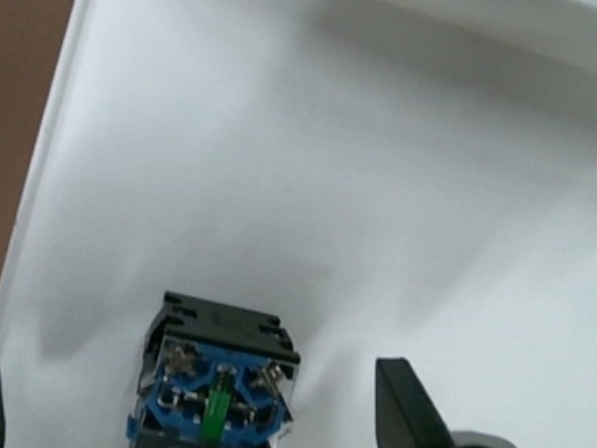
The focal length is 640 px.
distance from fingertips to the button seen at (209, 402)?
0.015 m
